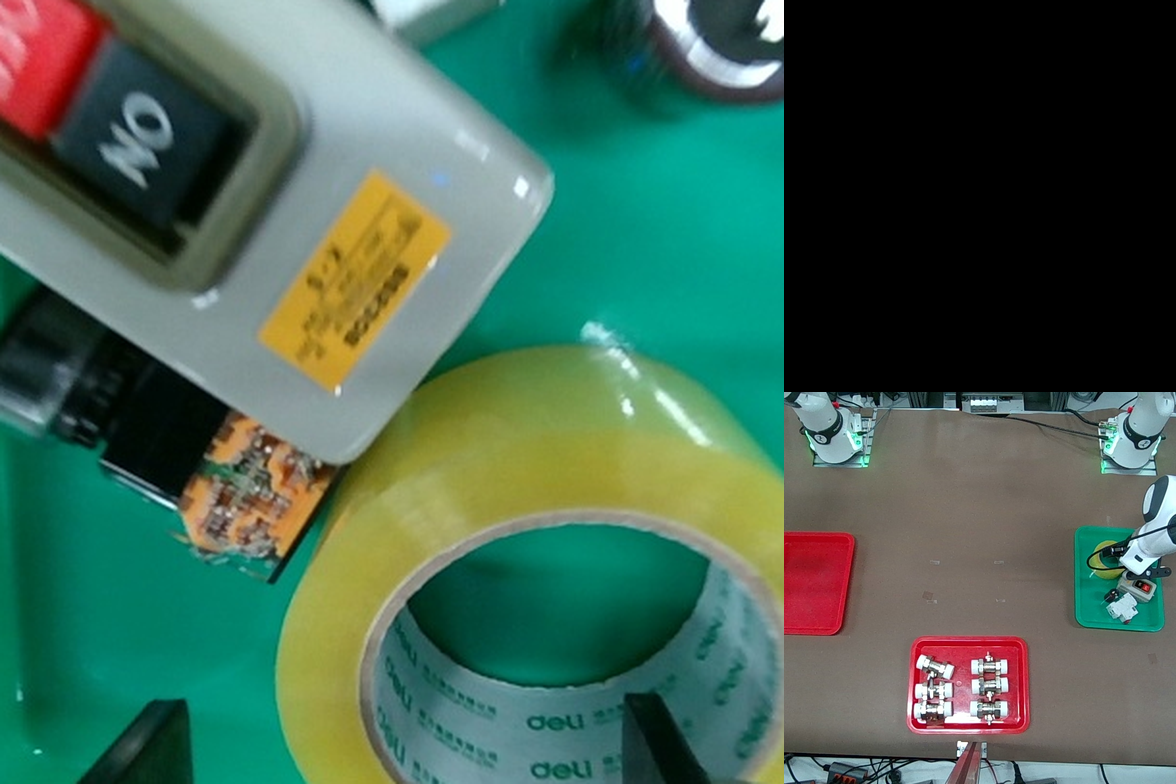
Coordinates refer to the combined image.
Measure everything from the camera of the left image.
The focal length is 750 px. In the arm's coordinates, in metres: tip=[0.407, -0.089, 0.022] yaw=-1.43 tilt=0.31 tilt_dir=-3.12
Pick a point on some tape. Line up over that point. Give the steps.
Tape: pixel (586, 596)
Where the gripper would land: (409, 712)
Offset right in the picture ≈ 0.041 m
Offset up in the picture ≈ 0.012 m
Picture right, in the arm's axes = (cos(yaw), sin(yaw)) = (cos(-1.43), sin(-1.43)) = (0.140, -0.990)
Picture up, in the arm's axes = (-sin(yaw), cos(yaw)) = (0.990, 0.140)
Move = offset right · picture right + offset up · picture up = 0.041 · (0.140, -0.990) + 0.012 · (0.990, 0.140) = (0.018, -0.039) m
Target = tip + move = (0.407, -0.089) + (0.018, -0.039) = (0.425, -0.128) m
Length of the move = √(0.018² + (-0.039)²) = 0.043 m
Lined up already (within 0.02 m)? 0.043 ≥ 0.02, so no
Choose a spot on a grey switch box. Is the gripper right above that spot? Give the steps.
Grey switch box: pixel (182, 172)
Where the gripper would land: (409, 712)
Offset right in the picture ≈ -0.023 m
Offset up in the picture ≈ 0.115 m
Picture right, in the arm's axes = (cos(yaw), sin(yaw)) = (cos(-1.43), sin(-1.43)) = (0.140, -0.990)
Picture up, in the arm's axes = (-sin(yaw), cos(yaw)) = (0.990, 0.140)
Move = offset right · picture right + offset up · picture up = -0.023 · (0.140, -0.990) + 0.115 · (0.990, 0.140) = (0.111, 0.039) m
Target = tip + move = (0.407, -0.089) + (0.111, 0.039) = (0.518, -0.050) m
Length of the move = √(0.111² + 0.039²) = 0.118 m
Lined up (within 0.02 m)? 0.118 ≥ 0.02, so no
